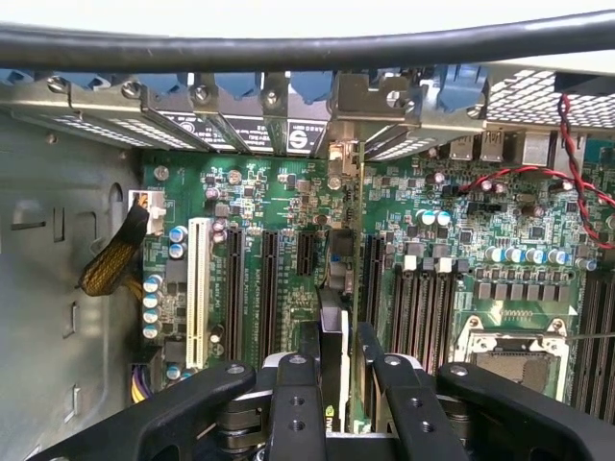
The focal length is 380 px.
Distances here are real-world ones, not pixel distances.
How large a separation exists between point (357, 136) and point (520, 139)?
0.380ft

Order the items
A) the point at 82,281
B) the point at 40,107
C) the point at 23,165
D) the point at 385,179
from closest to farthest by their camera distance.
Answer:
the point at 40,107
the point at 23,165
the point at 82,281
the point at 385,179

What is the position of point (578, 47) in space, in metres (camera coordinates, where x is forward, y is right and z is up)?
(0.069, 0.050, 0.035)

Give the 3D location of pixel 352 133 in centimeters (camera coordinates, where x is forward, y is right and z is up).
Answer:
(13.4, 1.6, 3.6)

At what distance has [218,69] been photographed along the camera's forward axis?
0.242 feet

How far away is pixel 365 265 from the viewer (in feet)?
0.74

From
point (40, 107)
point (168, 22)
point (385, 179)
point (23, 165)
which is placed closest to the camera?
point (168, 22)

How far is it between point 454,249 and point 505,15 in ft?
0.58

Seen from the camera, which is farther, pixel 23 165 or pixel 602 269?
pixel 602 269

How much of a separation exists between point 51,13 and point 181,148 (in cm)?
14.1

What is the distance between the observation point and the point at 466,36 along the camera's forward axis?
0.227 feet

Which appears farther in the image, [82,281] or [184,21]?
[82,281]

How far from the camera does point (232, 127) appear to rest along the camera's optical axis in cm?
13.8

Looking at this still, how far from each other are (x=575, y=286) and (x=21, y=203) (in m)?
0.29

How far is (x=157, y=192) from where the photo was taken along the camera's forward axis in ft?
0.68

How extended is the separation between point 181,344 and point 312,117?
16.6 centimetres

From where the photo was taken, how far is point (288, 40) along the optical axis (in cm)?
6.9

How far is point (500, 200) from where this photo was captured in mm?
230

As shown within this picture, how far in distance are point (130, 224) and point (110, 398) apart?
107mm

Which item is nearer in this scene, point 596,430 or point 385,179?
point 596,430

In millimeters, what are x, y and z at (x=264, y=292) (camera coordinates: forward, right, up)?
(222, -25, -34)

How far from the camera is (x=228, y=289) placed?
222 millimetres

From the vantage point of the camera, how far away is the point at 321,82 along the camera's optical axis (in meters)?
0.10
